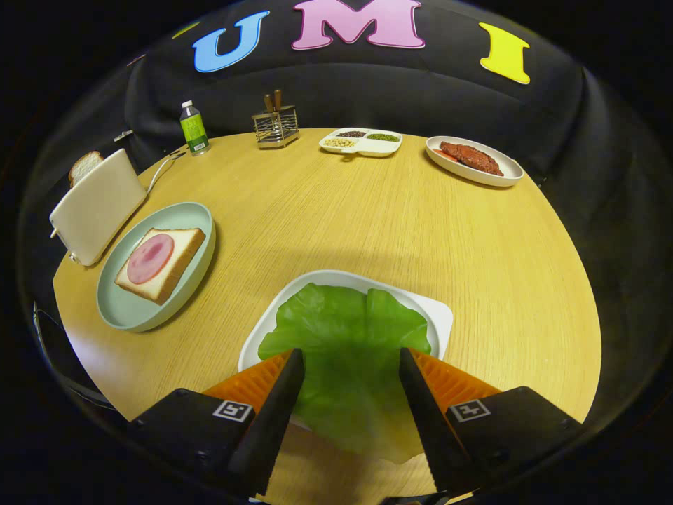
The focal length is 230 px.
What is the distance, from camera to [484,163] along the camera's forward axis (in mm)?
329

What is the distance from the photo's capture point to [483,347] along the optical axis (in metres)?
0.155

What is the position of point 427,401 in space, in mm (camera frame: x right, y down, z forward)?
(39, 77, 77)

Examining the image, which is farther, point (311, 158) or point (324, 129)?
point (324, 129)

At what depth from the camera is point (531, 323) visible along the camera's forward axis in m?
0.161

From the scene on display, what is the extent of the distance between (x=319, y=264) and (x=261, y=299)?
0.070m

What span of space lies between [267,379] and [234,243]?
0.670 ft

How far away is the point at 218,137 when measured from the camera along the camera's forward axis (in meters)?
0.678

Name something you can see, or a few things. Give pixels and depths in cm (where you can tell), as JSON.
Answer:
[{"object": "plate", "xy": [120, 309]}, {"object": "white tray", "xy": [439, 312], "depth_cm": 17.9}, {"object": "toaster", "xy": [99, 207]}, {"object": "greens", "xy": [344, 330], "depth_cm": 16.3}, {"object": "bread", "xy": [166, 278], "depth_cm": 20.3}]

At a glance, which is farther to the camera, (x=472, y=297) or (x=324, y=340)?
(x=472, y=297)

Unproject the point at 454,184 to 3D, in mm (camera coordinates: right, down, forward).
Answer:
(191, -131, 328)

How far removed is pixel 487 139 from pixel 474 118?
0.274 ft

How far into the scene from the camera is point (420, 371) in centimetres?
10.4

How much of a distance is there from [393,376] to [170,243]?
287 millimetres

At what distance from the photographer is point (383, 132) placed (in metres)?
0.454

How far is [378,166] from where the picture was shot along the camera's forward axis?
37.3 cm

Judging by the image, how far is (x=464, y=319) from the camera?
178 mm

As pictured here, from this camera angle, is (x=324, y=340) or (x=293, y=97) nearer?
(x=324, y=340)
